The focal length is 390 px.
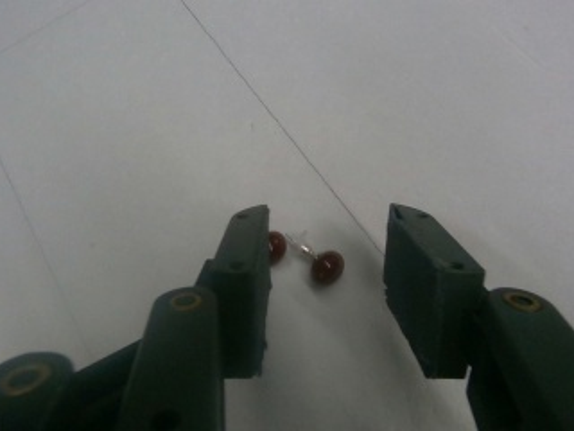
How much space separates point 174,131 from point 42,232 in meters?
0.057

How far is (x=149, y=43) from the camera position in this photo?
15.4 cm

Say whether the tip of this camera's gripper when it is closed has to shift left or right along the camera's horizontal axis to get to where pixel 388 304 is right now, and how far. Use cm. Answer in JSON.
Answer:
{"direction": "right", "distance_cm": 1.9}

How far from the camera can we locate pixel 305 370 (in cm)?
11.3

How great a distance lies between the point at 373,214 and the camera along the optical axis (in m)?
0.125

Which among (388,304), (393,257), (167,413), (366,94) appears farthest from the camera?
(366,94)

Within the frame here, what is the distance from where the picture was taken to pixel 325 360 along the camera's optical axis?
4.48 inches

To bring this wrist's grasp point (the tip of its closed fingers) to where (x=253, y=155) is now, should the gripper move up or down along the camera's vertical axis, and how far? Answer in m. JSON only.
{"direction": "up", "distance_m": 0.027}

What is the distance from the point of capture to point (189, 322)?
0.063 m

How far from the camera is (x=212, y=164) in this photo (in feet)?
0.447

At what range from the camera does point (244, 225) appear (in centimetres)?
8.9

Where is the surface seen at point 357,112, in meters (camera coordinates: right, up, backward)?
(0.025, 0.036, -0.136)

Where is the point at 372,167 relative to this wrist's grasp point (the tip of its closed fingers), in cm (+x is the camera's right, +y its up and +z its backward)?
(1.8, 2.2, -1.8)

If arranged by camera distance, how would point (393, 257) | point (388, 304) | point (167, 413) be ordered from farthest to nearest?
point (388, 304), point (393, 257), point (167, 413)

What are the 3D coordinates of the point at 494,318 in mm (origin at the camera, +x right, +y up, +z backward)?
(34, -17, -63)

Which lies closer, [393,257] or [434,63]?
[393,257]

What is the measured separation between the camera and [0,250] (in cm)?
13.5

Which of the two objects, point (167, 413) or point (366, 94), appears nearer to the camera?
point (167, 413)

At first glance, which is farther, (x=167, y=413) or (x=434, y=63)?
(x=434, y=63)

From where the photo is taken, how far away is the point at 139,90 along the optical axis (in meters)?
0.148

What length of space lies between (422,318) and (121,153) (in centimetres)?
11.6

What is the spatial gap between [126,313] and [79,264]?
2.4cm

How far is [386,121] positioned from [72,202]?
11.3 cm

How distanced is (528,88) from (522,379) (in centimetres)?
11.7

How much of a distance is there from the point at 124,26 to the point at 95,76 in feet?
0.082

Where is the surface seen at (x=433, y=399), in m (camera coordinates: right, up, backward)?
(0.041, -0.051, -0.108)

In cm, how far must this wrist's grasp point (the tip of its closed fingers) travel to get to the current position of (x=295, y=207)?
2.0
